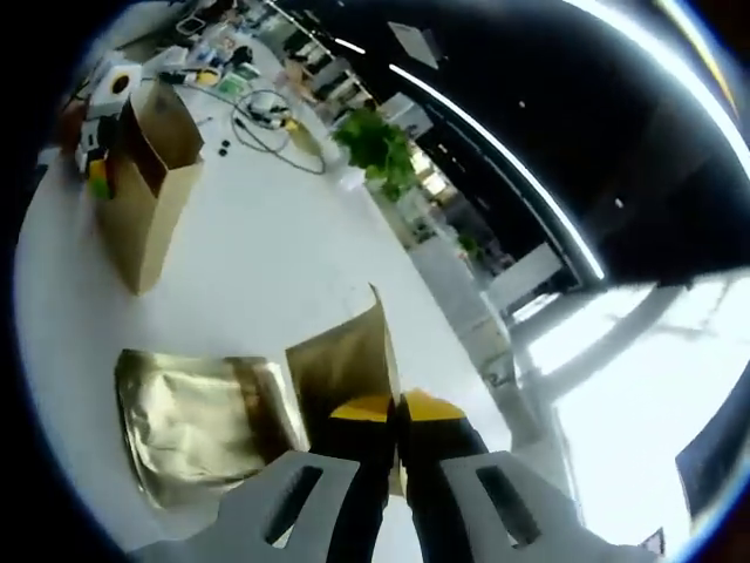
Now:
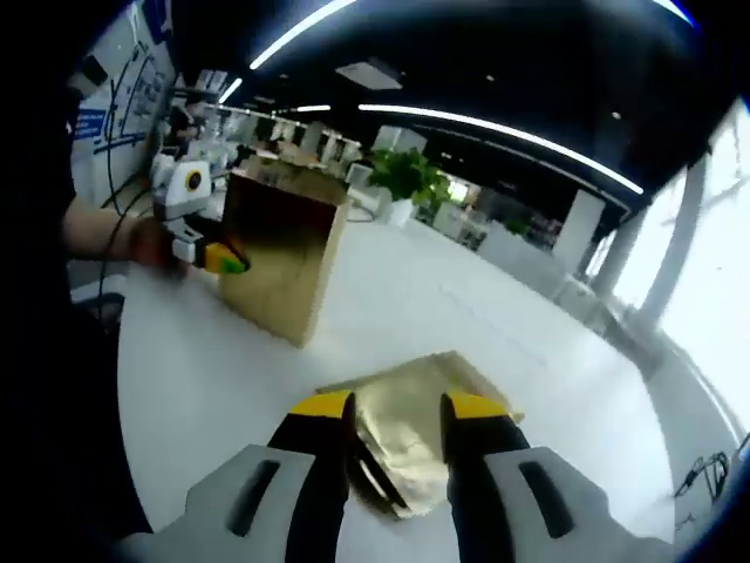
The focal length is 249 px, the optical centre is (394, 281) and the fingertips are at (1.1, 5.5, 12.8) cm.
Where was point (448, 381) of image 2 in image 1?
[241, 394]
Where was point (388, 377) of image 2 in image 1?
[180, 372]
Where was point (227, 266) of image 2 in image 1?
[98, 190]
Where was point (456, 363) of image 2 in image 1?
[261, 376]
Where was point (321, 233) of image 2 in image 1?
[154, 191]
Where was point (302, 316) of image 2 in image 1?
[138, 268]
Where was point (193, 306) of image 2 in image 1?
[77, 219]
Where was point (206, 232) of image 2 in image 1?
[102, 146]
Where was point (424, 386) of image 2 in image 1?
[217, 390]
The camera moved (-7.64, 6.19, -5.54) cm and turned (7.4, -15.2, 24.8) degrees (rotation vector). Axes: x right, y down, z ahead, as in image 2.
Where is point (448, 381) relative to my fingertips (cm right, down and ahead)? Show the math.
In image 1: (241, 394)
Lens distortion: too large to triangulate
Estimated depth ~ 22.2 cm
Right of the camera ~ 5.2 cm
Down from the camera ~ 9.6 cm
Offset = (right, down, depth) - fingertips = (5.2, 9.6, 22.2) - (1.1, 5.5, 12.8) = (4.1, 4.1, 9.4) cm
Between the fingers? no
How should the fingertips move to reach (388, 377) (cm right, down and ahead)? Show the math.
In image 1: (180, 372)
Lens distortion: too large to triangulate
Estimated depth ~ 20.4 cm
Right of the camera ~ -0.5 cm
Down from the camera ~ 8.2 cm
Offset = (right, down, depth) - fingertips = (-0.5, 8.2, 20.4) - (1.1, 5.5, 12.8) = (-1.6, 2.7, 7.6) cm
Between the fingers? no
